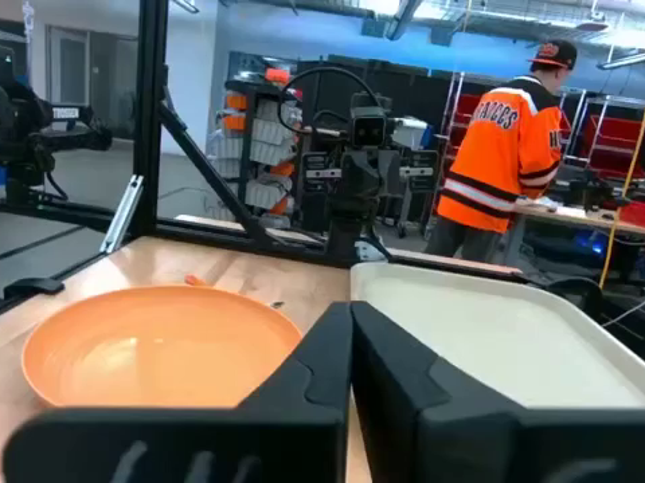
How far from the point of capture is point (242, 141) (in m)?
2.631

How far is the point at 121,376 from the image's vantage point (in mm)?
364

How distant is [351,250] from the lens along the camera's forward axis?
0.726 m

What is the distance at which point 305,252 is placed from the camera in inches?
28.58

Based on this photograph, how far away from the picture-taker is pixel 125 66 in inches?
179.50

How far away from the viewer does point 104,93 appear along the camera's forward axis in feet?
15.036

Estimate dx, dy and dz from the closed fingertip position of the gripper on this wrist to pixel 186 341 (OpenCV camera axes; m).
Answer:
(-0.145, 0.083, 0.325)

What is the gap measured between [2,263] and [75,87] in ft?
9.606

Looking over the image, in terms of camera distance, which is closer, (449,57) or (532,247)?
(532,247)

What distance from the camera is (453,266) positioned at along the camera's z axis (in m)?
0.782

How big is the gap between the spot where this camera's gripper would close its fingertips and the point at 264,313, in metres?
0.370

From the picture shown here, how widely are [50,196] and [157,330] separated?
488 millimetres

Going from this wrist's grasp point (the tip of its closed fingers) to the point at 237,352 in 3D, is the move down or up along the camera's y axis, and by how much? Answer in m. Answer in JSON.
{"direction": "down", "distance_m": 0.092}

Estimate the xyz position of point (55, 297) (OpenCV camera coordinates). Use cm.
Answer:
(-30.6, 6.4, 48.0)

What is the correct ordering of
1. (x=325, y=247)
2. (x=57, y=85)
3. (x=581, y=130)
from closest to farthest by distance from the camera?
(x=325, y=247) → (x=581, y=130) → (x=57, y=85)

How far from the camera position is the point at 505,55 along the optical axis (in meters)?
4.676

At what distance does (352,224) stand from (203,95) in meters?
4.755

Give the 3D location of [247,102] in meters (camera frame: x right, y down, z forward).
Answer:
(-0.441, -0.816, 2.525)

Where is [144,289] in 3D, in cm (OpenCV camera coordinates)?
(-19.6, 5.2, 46.5)

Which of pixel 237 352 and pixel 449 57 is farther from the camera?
pixel 449 57

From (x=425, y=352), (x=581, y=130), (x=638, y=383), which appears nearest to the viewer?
(x=425, y=352)

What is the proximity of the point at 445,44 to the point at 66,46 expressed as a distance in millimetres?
4069

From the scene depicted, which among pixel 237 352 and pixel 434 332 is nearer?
pixel 237 352

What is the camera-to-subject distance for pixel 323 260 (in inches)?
28.58

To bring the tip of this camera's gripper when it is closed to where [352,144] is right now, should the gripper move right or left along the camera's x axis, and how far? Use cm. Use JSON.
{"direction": "right", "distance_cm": 3.3}

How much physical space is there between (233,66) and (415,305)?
496.2cm

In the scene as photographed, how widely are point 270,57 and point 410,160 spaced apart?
15.838 ft
